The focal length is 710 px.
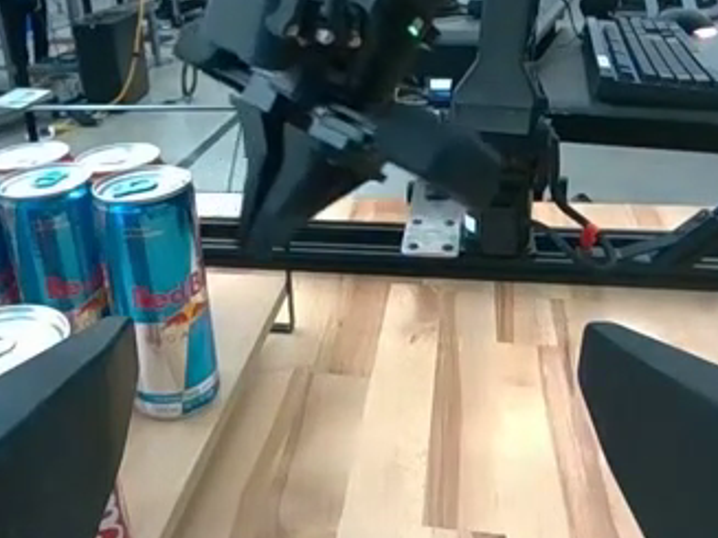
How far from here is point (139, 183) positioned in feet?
1.194

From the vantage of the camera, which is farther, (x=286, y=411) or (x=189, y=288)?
(x=286, y=411)

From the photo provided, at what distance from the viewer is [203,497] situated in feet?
1.346

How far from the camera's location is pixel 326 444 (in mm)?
450

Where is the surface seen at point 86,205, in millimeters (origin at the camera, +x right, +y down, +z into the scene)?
(-146, -34, 367)

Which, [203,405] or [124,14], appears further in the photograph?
[124,14]

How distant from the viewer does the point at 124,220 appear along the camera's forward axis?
1.142 ft

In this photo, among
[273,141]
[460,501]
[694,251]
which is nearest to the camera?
[273,141]

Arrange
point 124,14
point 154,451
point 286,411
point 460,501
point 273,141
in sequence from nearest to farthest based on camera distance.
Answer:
point 273,141
point 154,451
point 460,501
point 286,411
point 124,14

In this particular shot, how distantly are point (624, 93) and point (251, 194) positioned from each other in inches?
25.63

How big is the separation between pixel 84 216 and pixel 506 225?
0.370 m

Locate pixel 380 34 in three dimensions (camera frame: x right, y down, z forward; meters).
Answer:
(0.009, -0.108, 0.323)

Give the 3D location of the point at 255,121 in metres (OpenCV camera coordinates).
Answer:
(-0.052, -0.073, 0.347)

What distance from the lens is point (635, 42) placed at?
1036 mm

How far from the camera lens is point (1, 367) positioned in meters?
0.237

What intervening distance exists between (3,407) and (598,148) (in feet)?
3.371

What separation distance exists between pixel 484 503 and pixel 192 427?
167 mm

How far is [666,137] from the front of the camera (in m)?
0.875

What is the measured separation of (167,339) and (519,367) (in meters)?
0.257

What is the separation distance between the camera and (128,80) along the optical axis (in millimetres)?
4170

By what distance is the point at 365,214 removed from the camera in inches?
29.76

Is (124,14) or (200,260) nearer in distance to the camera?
(200,260)
